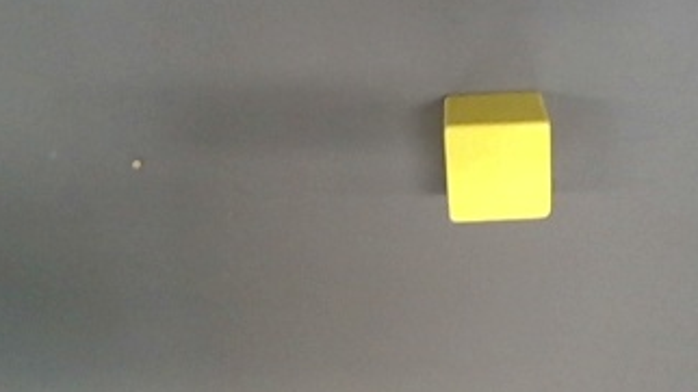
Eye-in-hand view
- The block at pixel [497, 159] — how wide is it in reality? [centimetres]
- approx. 5.1 cm
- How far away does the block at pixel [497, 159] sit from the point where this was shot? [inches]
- approx. 15.6 in
